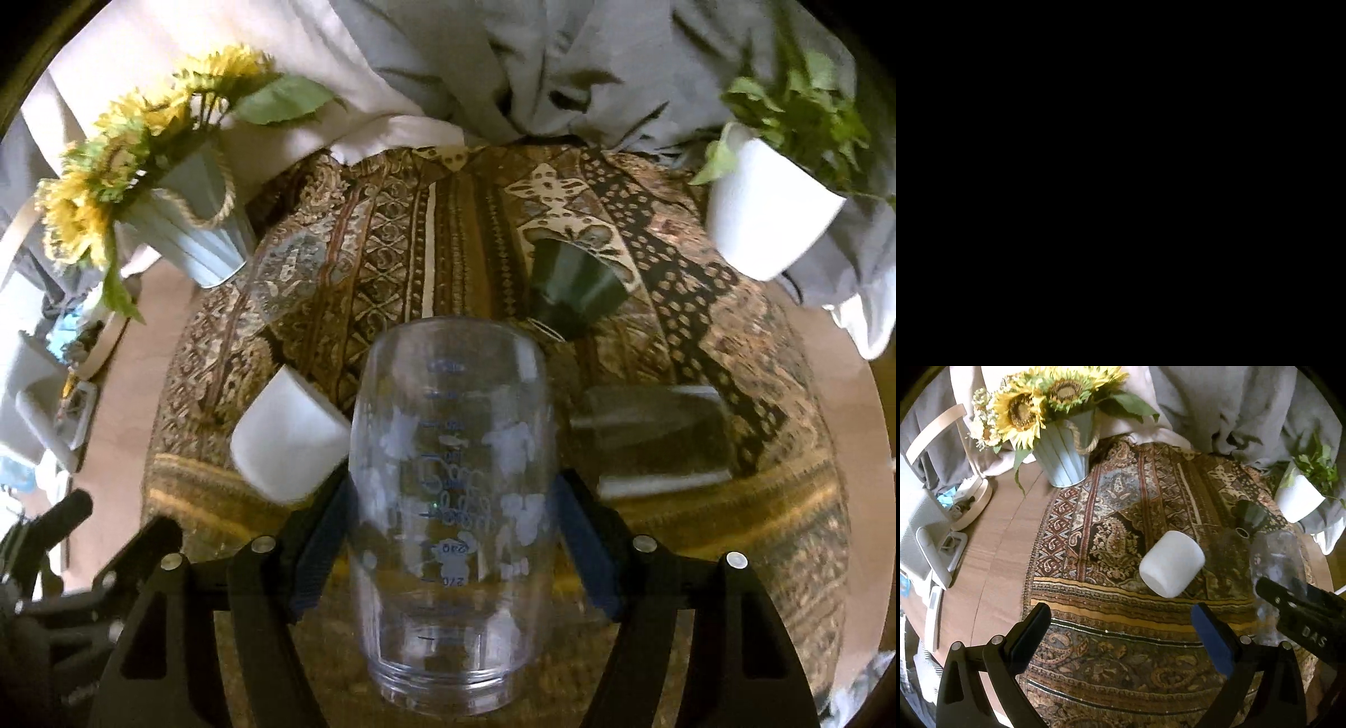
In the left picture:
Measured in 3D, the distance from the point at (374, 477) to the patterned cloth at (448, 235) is 254 millimeters.
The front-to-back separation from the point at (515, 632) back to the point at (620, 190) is 238 millimeters.
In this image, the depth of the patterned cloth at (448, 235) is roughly 297 millimeters.
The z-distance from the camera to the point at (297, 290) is 278 millimeters.
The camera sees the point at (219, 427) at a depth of 223 millimeters.
